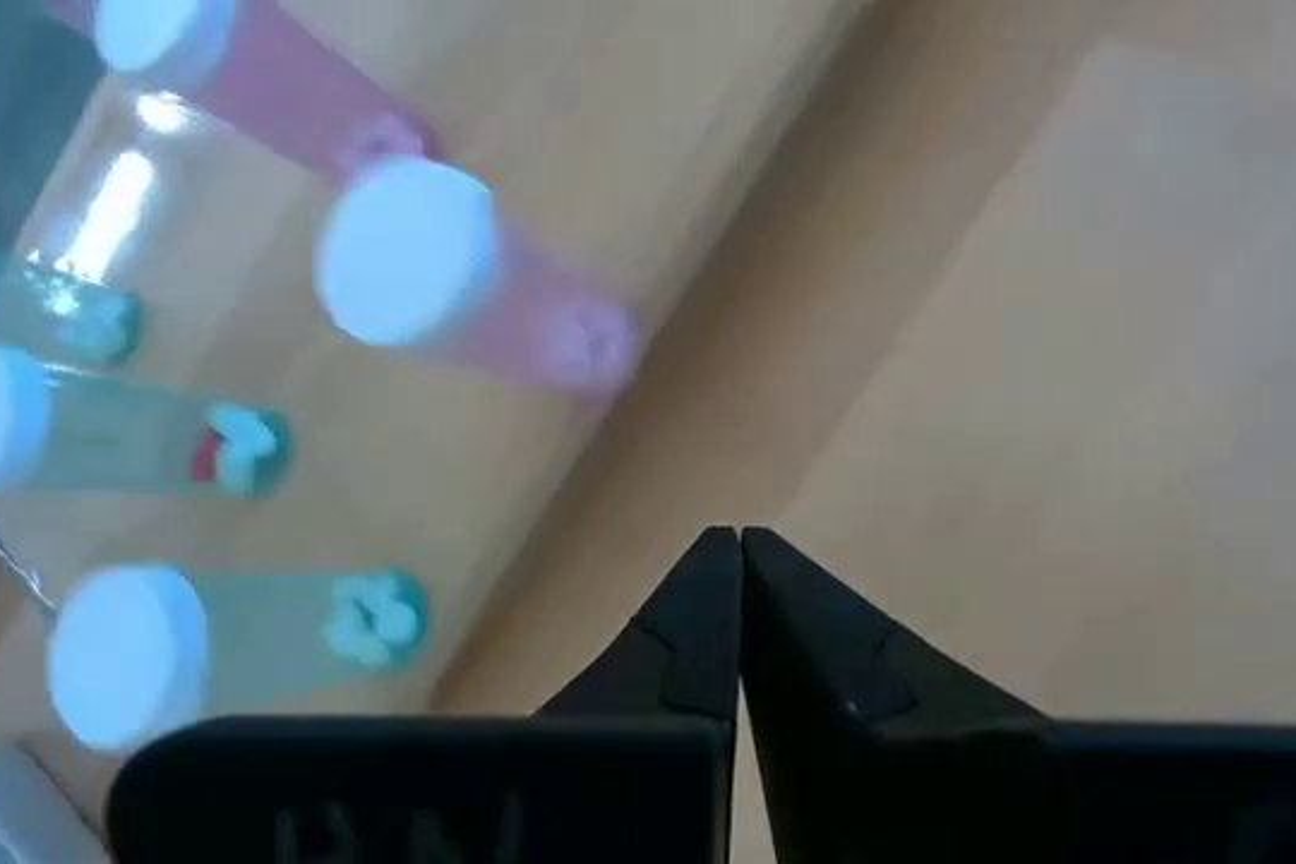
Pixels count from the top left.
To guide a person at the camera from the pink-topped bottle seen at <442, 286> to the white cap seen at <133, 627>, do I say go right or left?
left
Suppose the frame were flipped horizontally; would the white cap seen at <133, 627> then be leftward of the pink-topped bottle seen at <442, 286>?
no
